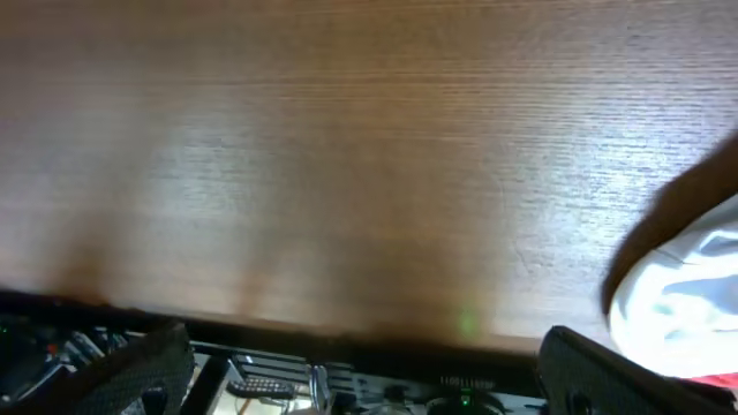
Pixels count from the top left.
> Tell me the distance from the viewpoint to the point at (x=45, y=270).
393 mm
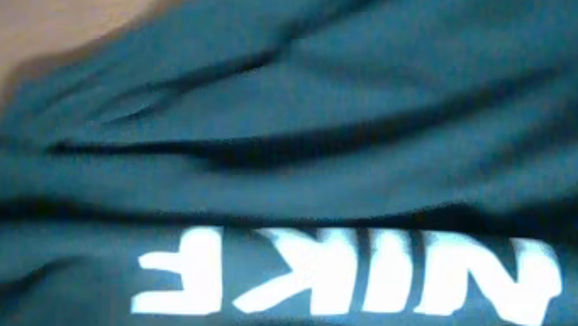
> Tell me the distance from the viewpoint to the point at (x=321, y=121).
357 mm
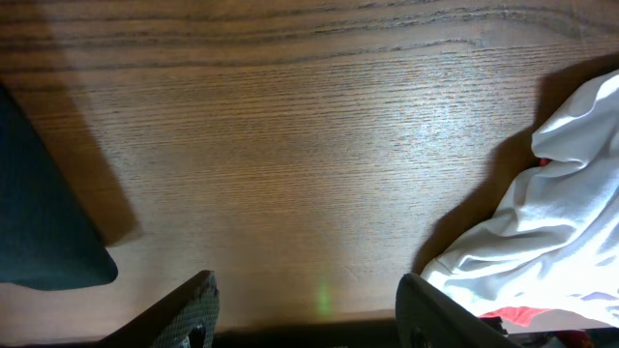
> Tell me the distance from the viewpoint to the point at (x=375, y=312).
335 mm
